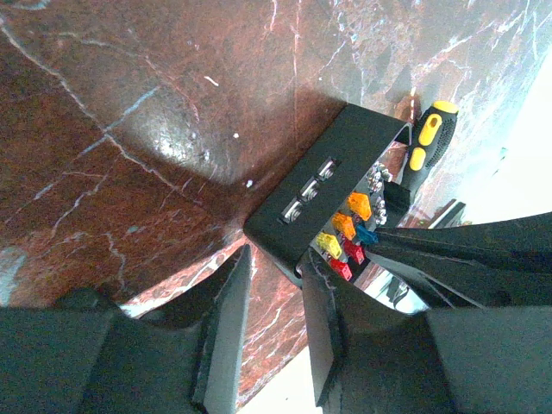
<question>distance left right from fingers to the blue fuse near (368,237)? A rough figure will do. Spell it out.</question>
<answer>fifty-seven millimetres to the right</answer>
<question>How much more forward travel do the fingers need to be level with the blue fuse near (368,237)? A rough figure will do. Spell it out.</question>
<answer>twenty-six millimetres</answer>
